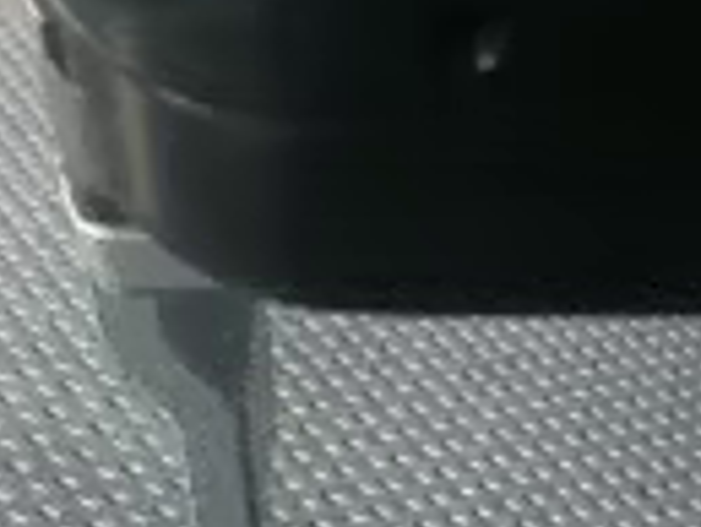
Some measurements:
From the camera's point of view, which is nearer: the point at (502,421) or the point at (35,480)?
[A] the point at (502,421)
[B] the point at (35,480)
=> B
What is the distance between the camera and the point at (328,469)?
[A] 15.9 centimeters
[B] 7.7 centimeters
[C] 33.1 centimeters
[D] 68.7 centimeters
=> D
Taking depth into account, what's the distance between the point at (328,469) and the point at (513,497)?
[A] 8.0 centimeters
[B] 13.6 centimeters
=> A
